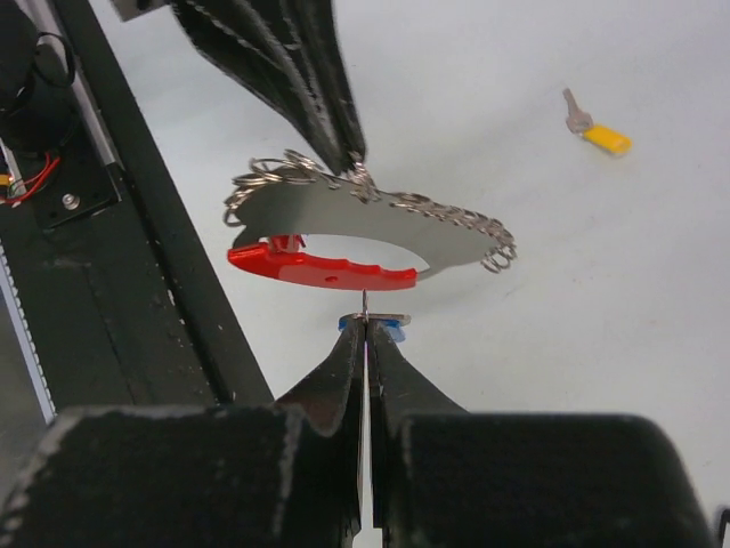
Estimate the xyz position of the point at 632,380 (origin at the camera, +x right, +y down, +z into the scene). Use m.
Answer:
(0.225, 0.089, 0.378)

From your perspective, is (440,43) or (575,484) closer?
(575,484)

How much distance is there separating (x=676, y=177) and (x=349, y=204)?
40.6 cm

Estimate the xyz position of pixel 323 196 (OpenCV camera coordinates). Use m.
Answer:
(-0.018, -0.030, 0.172)

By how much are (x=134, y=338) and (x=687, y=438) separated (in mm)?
471

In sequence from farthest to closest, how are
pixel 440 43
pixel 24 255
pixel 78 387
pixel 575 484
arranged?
pixel 440 43, pixel 24 255, pixel 78 387, pixel 575 484

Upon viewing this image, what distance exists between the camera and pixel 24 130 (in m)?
0.381

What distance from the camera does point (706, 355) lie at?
0.385m

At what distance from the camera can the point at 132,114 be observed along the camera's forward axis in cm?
44.5

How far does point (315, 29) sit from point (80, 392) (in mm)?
360

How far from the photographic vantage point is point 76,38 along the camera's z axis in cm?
47.1

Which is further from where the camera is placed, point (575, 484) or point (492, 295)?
point (492, 295)

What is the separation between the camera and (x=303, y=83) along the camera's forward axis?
14.2cm

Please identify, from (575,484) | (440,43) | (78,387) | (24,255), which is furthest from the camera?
(440,43)

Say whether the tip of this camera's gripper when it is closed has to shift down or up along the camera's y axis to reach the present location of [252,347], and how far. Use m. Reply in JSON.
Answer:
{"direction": "down", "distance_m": 0.044}

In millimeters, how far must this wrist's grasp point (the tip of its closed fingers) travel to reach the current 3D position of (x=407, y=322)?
238

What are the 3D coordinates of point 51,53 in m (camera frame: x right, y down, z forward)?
(-0.314, -0.220, 0.436)

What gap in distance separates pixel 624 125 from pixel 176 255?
18.02 inches

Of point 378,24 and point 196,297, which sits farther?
point 378,24

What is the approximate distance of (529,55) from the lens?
470mm

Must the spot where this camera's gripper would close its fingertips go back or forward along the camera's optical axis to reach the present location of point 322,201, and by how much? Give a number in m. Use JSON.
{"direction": "forward", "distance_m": 0.025}

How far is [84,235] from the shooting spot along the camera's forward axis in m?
0.400

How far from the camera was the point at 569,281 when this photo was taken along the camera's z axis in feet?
1.319

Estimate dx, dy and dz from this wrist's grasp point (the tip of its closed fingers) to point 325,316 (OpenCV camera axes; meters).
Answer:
(-0.037, 0.018, 0.239)

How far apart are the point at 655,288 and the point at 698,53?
0.277m

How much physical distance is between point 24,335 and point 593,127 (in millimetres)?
559

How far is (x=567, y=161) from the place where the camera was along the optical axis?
1.430 ft
